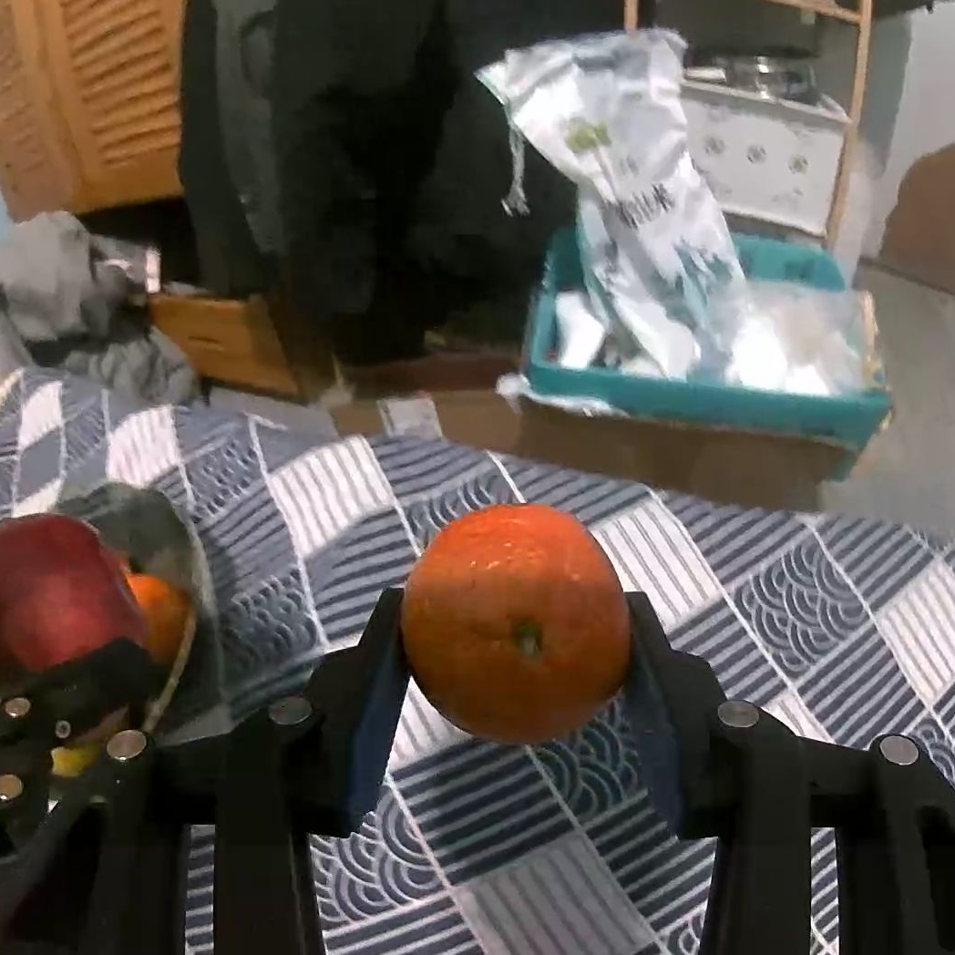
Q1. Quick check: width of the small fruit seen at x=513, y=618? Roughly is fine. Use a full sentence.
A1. Edge to edge, the small fruit seen at x=513, y=618 spans 0.04 m.

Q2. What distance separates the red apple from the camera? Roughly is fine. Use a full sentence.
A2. From the look of it, the red apple is 0.11 m from the camera.

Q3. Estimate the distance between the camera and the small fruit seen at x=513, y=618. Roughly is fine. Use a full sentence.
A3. From the lens, the small fruit seen at x=513, y=618 is about 0.09 m away.

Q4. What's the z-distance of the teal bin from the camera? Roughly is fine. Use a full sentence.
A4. The camera sees the teal bin at a depth of 0.46 m.

